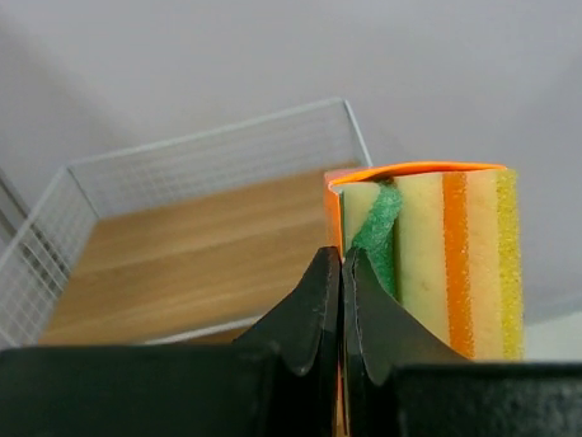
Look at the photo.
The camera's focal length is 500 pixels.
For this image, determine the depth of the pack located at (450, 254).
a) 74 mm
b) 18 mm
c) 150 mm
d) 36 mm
c)
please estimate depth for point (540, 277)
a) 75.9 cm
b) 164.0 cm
a)
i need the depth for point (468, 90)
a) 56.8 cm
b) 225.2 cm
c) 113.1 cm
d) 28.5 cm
a)
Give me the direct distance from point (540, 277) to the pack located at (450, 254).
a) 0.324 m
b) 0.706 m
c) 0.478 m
b)
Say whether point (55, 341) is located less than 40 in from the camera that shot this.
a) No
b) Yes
b)
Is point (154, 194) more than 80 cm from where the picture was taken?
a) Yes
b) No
b)
